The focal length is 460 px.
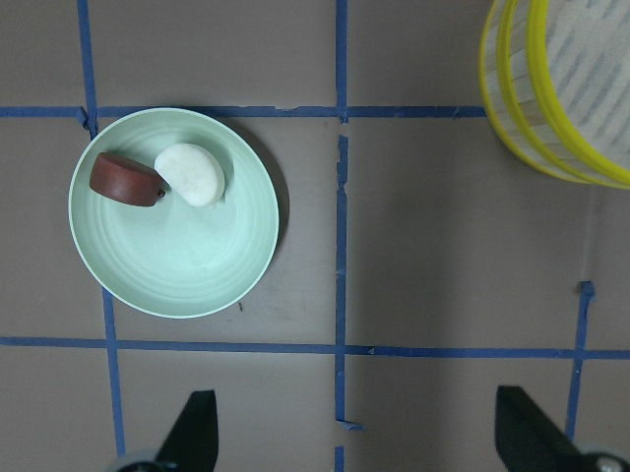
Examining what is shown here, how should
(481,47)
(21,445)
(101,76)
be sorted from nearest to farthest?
(481,47) → (101,76) → (21,445)

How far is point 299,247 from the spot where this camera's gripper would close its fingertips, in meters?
0.297

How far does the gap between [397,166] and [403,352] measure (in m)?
0.188

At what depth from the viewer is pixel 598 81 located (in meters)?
0.327

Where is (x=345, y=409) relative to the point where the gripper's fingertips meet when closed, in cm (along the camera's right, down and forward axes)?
(1.6, 12.4, 32.2)

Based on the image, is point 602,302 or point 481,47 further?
point 602,302

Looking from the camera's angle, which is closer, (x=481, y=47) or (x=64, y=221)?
(x=481, y=47)

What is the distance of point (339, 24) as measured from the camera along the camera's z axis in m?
0.411

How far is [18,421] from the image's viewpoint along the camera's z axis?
504mm

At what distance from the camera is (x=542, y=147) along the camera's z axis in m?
0.354

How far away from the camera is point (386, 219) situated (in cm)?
44.2

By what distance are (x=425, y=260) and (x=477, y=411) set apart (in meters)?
0.173

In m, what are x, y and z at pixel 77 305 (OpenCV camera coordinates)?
(-0.250, 0.070, 0.474)

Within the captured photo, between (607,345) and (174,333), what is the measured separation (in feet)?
1.440

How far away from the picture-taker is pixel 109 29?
16.58 inches

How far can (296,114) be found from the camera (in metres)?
0.426

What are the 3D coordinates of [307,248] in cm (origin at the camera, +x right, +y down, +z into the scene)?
(-1.0, 1.0, 45.1)

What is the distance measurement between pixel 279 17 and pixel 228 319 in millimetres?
294

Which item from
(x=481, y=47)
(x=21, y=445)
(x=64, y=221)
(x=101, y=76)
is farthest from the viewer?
(x=21, y=445)

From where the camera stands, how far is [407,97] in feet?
1.377

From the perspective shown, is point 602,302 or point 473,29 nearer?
point 473,29

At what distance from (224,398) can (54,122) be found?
1.070 ft

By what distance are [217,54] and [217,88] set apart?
31 mm

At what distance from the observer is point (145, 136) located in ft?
1.408

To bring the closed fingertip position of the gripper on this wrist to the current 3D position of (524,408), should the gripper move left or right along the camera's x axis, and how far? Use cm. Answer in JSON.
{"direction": "right", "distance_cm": 4.6}

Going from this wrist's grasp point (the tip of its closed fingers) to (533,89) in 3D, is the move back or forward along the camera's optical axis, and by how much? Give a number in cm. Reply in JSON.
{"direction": "forward", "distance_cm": 15.3}

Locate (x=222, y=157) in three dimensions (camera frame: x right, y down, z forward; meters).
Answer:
(-0.090, -0.076, 0.432)
